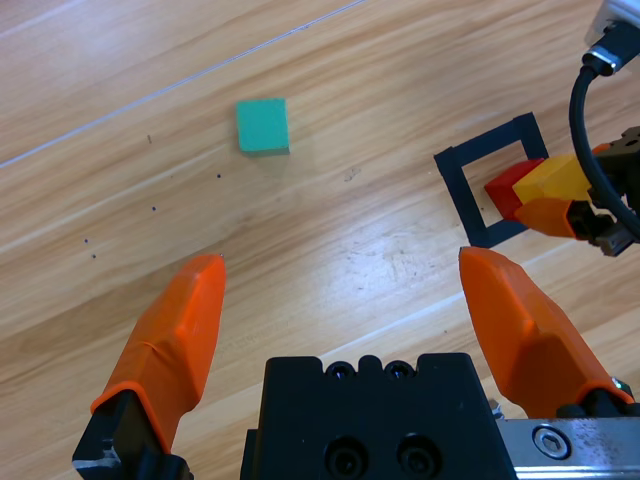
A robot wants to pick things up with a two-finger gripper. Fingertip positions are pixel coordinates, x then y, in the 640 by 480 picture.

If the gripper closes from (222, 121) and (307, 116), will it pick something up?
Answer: Yes

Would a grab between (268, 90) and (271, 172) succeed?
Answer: Yes

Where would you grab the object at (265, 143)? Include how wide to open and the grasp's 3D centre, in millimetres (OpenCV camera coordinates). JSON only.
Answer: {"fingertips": [[230, 134], [300, 131]], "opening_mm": 62, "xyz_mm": [-47, -98, 349]}

